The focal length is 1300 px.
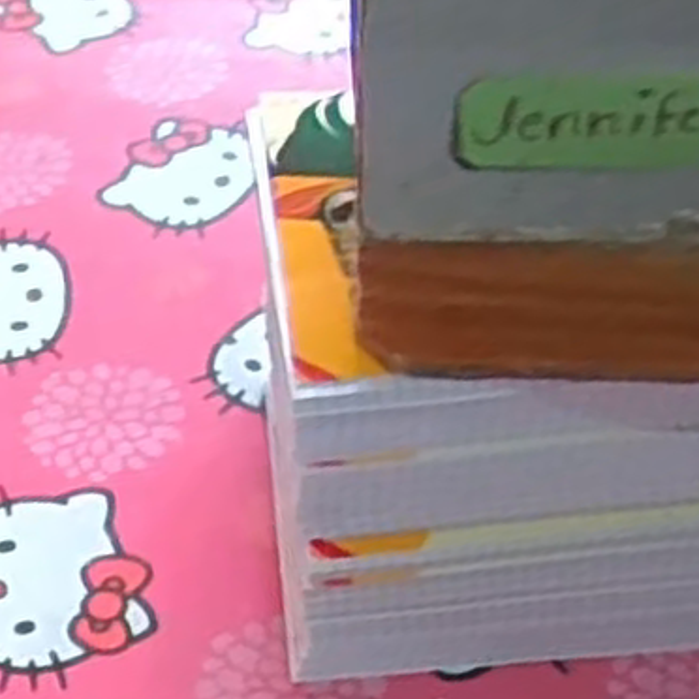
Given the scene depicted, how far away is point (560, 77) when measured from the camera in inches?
15.67

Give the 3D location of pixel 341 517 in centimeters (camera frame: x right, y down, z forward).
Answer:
(-0.3, 5.7, 44.3)

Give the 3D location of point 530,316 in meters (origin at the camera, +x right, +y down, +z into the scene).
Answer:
(0.060, -0.011, 0.437)

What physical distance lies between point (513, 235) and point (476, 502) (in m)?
0.092

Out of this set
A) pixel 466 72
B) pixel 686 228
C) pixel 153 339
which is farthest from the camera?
pixel 153 339

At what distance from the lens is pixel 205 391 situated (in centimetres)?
56.5

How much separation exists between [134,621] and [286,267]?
0.500ft

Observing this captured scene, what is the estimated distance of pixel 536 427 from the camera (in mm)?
432

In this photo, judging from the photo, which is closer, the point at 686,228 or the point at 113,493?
the point at 686,228

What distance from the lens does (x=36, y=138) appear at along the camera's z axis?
681mm

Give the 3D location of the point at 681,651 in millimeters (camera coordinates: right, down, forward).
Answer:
(121, 110, 482)

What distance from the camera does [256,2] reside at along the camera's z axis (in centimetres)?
75.5

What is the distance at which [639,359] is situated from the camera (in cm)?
42.1

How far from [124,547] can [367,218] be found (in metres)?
0.170

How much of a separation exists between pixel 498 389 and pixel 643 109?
0.097 metres

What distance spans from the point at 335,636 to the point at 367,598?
0.063 ft

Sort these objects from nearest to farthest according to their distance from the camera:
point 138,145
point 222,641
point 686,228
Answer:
point 686,228 → point 222,641 → point 138,145

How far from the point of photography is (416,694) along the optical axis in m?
0.470

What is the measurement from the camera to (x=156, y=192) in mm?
655

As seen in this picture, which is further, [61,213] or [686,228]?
[61,213]

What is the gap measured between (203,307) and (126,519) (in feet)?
0.392

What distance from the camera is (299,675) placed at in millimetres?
472

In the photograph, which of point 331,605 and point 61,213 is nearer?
point 331,605
